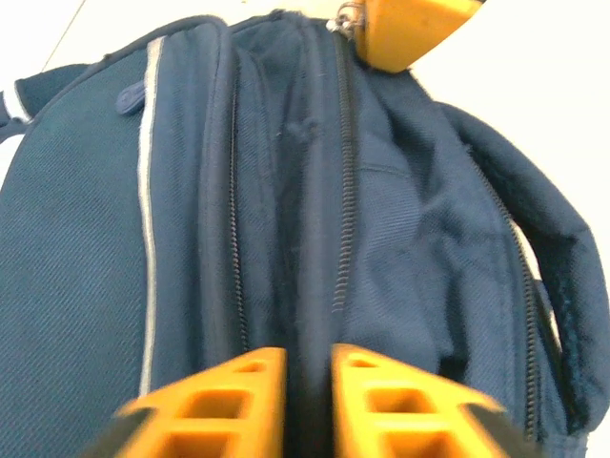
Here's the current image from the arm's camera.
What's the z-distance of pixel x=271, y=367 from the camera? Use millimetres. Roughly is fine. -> 79
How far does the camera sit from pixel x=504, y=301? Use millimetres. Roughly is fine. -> 117
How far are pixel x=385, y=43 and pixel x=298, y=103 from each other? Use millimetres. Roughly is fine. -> 34
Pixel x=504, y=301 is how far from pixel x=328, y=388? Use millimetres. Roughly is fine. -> 70
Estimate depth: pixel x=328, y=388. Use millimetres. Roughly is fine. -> 80
